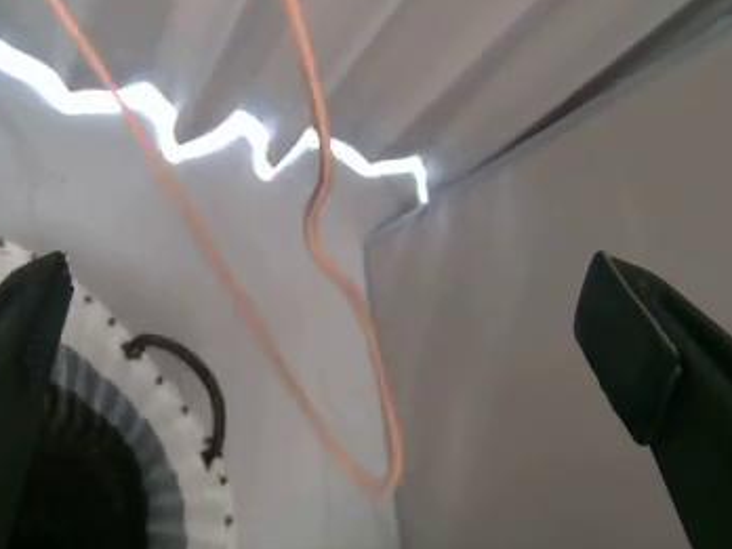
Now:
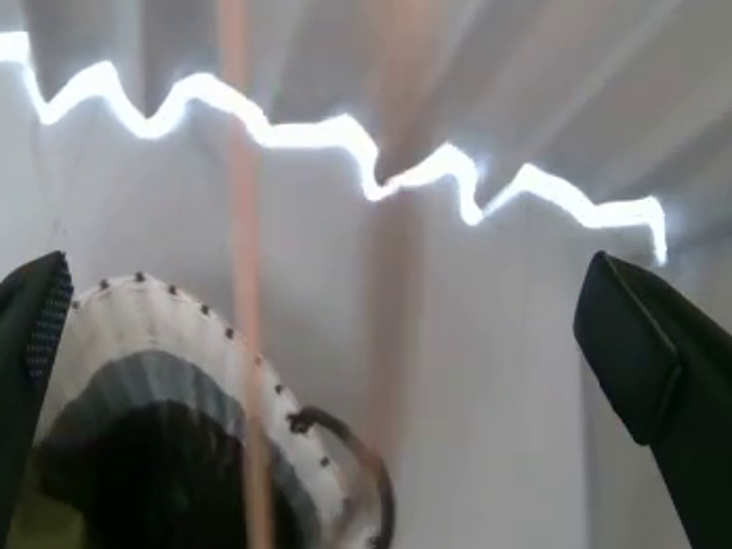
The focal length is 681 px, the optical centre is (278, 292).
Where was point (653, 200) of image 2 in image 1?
[416, 156]
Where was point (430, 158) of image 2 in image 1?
[225, 122]
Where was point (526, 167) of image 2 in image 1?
[310, 128]
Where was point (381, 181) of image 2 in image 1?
[181, 144]
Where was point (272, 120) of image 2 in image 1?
[70, 88]
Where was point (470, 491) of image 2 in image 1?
[283, 416]
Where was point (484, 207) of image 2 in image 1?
[275, 164]
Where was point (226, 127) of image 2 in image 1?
[22, 95]
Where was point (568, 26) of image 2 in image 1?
[333, 0]
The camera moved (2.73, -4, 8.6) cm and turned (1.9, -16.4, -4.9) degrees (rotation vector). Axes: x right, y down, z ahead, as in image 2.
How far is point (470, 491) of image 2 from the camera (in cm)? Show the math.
Match in image 1: (283, 416)
Lens distortion: small
With the camera's turn undone = (283, 416) rotated by (-1.9, 16.4, 4.9) degrees = (472, 454)
Shift in y = 454 - 491 = -37 px
Pixels from centre = 454 - 292 = 162 px
Depth = (focal length * move down - pixels from centre * move ahead) / shift = (681 * (-4) - 162 * 8.6) / (-37) = (-2724 - 1393.2) / (-37) = -4117.2 / (-37) = 111.3 cm
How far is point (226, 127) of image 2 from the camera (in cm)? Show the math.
Match in image 1: (22, 95)
Lens distortion: small
With the camera's turn undone = (22, 95) rotated by (-1.9, 16.4, 4.9) degrees = (244, 118)
Shift in x = 244 - 226 = 18 px
Pixels from centre = 244 - 278 = -34 px
Depth = (focal length * move right - pixels from centre * move ahead) / shift = (681 * 2.73 - (-34) * 8.6) / 18 = (1859.13 - (-292.4)) / 18 = 2151.53 / 18 = 119.5 cm
